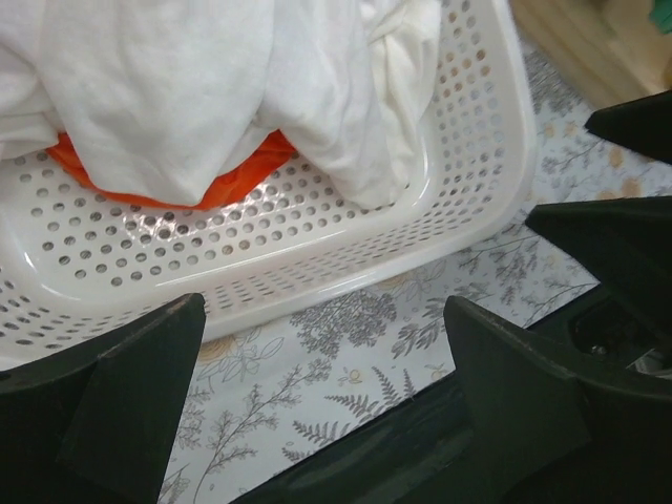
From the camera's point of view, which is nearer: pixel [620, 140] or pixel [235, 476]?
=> pixel [620, 140]
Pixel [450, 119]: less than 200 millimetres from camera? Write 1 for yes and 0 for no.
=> 0
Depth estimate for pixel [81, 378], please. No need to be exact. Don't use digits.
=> seventy-six millimetres
